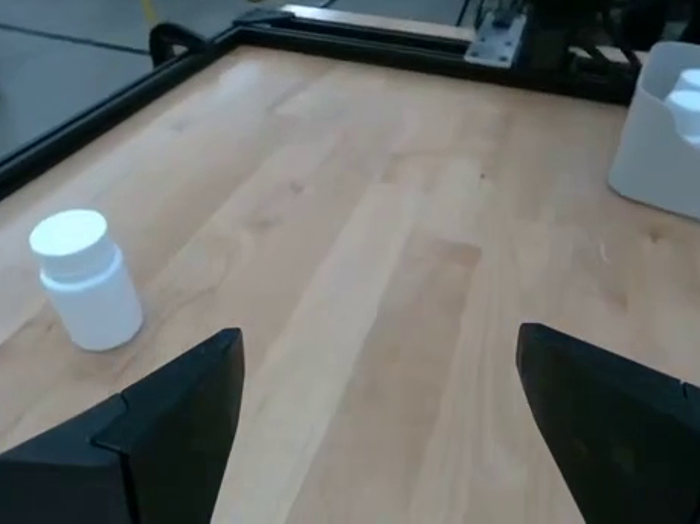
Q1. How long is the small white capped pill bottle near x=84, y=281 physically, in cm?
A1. 7.8cm

